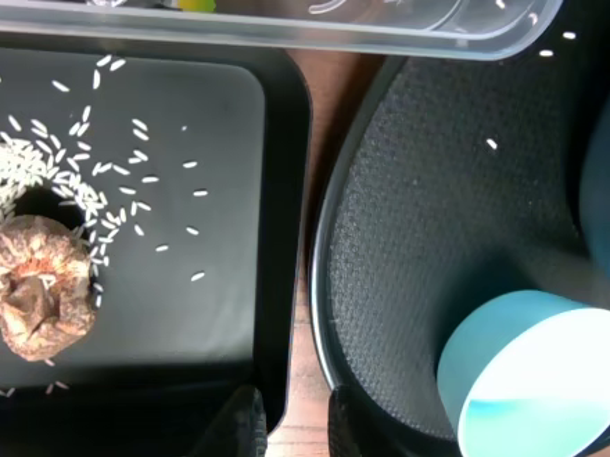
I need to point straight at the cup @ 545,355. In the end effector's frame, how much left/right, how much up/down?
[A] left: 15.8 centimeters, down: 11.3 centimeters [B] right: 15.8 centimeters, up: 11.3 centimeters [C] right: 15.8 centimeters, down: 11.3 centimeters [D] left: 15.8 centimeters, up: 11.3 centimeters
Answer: C
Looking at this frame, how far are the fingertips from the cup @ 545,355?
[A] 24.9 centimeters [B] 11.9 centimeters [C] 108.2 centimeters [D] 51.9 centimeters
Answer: A
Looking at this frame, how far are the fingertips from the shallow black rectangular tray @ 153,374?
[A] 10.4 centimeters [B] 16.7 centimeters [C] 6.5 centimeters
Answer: B
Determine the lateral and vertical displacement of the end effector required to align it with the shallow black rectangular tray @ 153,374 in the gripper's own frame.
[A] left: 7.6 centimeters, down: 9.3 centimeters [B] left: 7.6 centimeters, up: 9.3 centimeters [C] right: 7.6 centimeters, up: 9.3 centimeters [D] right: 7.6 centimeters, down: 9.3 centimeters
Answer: A
